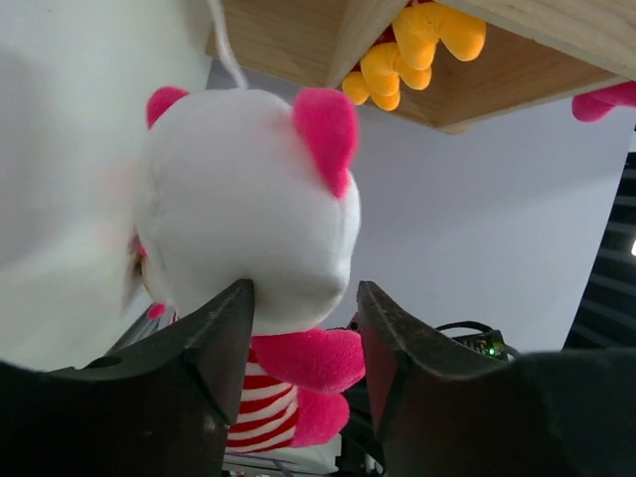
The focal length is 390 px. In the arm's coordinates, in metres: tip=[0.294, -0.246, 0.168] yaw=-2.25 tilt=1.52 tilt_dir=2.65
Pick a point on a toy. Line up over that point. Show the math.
Toy: pixel (402, 54)
Going straight down, the gripper lands at: (305, 286)
Error right in the image ≈ 0.026 m
Error up in the image ≈ -0.333 m (measured parallel to the ground, though from here the point appears above the landing spot)
Image right, in the arm's axes = (cos(yaw), sin(yaw)) = (cos(-2.25), sin(-2.25)) = (-0.628, -0.778)
Image up, in the arm's axes = (-sin(yaw), cos(yaw)) = (0.778, -0.628)
Move = error right × image right + error up × image up = 0.026 × (-0.628, -0.778) + (-0.333) × (0.778, -0.628) = (-0.275, 0.189) m
New position = tip + move = (0.294, -0.246) + (-0.275, 0.189) = (0.019, -0.057) m
Length of the move = √((-0.275)² + 0.189²) = 0.334 m
Lined up before the move (within 0.02 m)? 0.334 ≥ 0.02, so no
